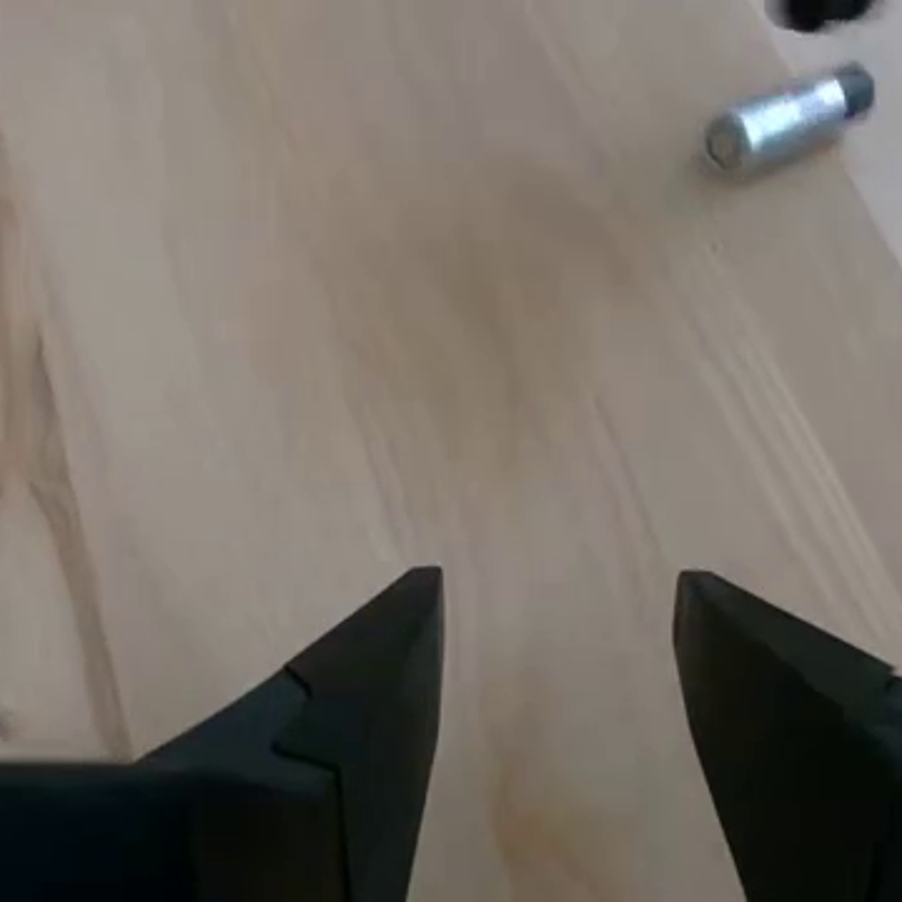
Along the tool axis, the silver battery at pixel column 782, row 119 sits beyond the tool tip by 11 centimeters.
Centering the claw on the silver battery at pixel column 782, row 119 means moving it 6 centimeters to the right and 6 centimeters up.
